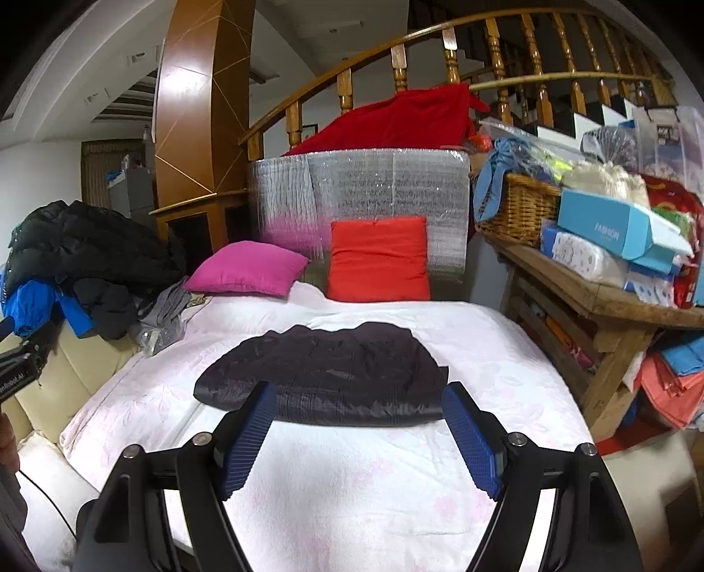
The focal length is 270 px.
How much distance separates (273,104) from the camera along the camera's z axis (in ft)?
10.751

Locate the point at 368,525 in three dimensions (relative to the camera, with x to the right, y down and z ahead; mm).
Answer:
(16, 297, 289)

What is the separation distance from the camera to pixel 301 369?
0.545 meters

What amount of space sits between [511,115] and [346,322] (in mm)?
1258

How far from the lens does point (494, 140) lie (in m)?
0.653

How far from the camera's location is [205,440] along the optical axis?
0.072 meters

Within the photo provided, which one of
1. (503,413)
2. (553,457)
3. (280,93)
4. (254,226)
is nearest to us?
(553,457)

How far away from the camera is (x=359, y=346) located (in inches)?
24.43

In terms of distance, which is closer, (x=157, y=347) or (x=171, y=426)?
(x=171, y=426)

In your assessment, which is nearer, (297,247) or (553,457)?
(553,457)

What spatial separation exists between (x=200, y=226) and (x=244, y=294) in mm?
460

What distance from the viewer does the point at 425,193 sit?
1.052m

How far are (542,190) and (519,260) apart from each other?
0.775 ft

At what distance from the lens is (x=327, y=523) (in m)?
0.291

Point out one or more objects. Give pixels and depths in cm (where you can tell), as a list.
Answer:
- wooden table [594,299]
- wicker basket [515,211]: 67.5 cm

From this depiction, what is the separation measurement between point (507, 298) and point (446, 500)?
109.9cm

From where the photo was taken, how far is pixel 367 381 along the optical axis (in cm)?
50.5

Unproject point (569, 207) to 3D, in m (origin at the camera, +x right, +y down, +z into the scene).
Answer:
(0.559, -0.270, 0.513)
